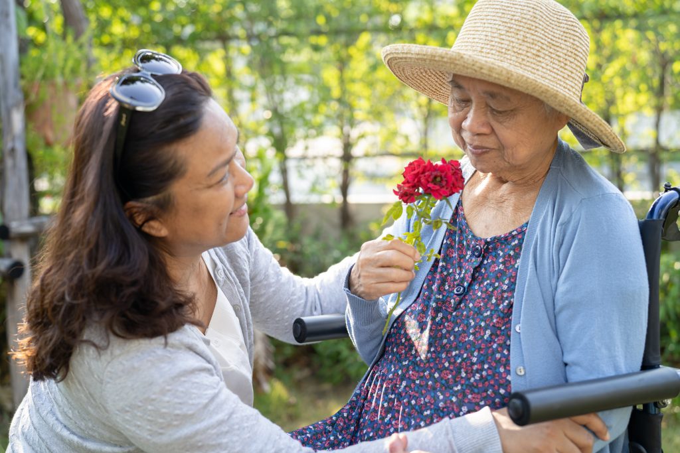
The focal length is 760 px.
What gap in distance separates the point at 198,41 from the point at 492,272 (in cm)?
365

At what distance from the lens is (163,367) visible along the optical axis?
5.48 ft

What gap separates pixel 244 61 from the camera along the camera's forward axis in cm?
525

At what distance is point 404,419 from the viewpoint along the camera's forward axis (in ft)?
6.82

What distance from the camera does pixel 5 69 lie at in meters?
4.02

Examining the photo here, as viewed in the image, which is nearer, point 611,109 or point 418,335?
point 418,335

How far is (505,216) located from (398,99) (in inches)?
122

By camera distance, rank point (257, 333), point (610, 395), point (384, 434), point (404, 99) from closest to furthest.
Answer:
1. point (610, 395)
2. point (384, 434)
3. point (257, 333)
4. point (404, 99)

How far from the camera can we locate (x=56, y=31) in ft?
15.3

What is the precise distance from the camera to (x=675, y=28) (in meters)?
4.42

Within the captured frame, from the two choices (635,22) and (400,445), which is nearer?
(400,445)

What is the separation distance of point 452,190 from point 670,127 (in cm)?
339

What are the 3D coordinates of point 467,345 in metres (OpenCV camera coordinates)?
(0.34, 0.32, 2.03)

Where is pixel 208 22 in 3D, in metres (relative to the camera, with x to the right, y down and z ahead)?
(-0.88, -1.36, 5.08)

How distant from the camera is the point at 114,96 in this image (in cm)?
168

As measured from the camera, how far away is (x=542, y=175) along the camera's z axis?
209cm

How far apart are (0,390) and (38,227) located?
3.10 feet

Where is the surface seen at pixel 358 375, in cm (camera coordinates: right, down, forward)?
(11, 89, 456)

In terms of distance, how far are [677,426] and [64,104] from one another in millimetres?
3646

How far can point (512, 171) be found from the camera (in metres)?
2.05

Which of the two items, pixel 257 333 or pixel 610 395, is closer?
pixel 610 395

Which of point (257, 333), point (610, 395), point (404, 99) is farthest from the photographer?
point (404, 99)

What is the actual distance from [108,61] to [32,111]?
0.91 metres
